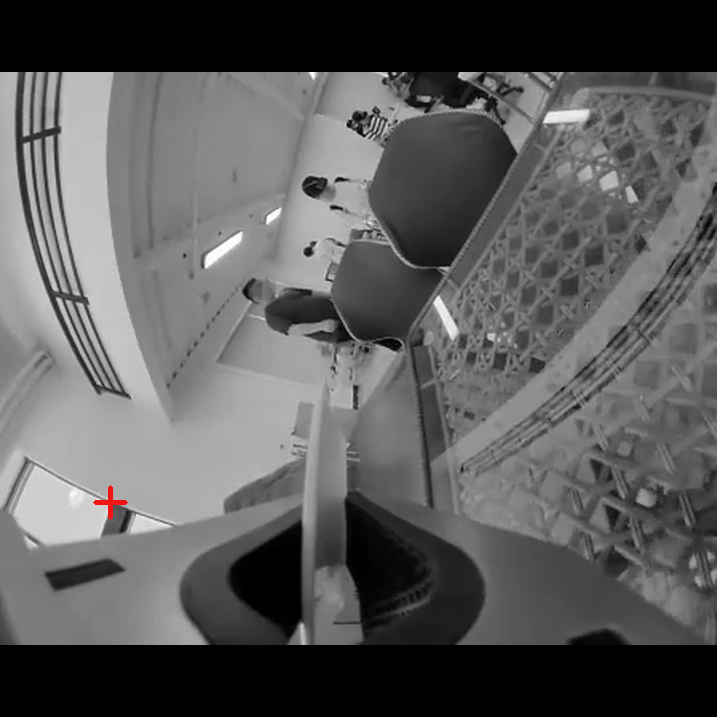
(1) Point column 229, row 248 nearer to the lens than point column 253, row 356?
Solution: yes
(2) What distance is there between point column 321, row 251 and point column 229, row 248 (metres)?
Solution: 1.9 meters or so.
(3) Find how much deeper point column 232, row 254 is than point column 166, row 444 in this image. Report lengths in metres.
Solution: The gap is 1.7 meters.
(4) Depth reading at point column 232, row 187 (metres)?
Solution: 3.1 meters, roughly.
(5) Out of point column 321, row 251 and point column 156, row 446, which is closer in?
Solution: That's point column 156, row 446.
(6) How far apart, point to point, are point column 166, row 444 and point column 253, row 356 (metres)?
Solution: Around 2.1 meters, point to point.
